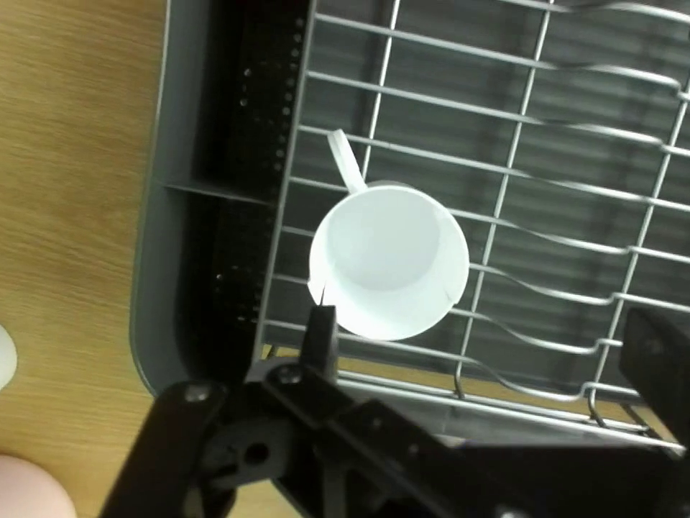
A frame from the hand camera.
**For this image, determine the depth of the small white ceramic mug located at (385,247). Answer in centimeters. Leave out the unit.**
30.5

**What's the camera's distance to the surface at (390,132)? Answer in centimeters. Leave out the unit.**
31.6

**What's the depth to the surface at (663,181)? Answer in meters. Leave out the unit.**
0.319

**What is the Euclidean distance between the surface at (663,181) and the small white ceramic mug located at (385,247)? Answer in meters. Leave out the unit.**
0.183

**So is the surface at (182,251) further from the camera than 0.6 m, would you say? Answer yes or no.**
no

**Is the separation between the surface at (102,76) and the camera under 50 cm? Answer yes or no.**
yes

